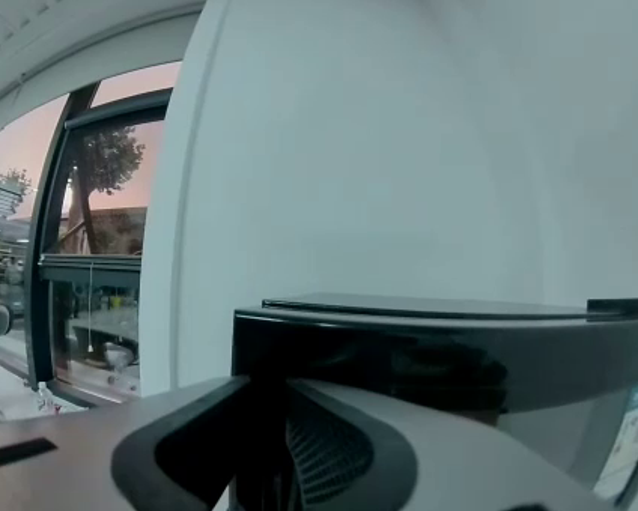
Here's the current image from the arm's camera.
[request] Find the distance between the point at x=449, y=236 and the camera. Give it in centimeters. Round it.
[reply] It's 58 centimeters away.
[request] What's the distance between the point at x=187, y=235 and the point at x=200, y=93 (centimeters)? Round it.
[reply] I get 46 centimeters.
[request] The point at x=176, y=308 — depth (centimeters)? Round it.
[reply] Close to 49 centimeters.
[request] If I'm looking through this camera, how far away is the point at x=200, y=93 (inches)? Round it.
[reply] The depth is 22 inches.
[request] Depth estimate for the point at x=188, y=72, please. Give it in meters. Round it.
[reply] 0.56 meters from the camera.
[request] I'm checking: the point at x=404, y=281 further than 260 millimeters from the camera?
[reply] Yes
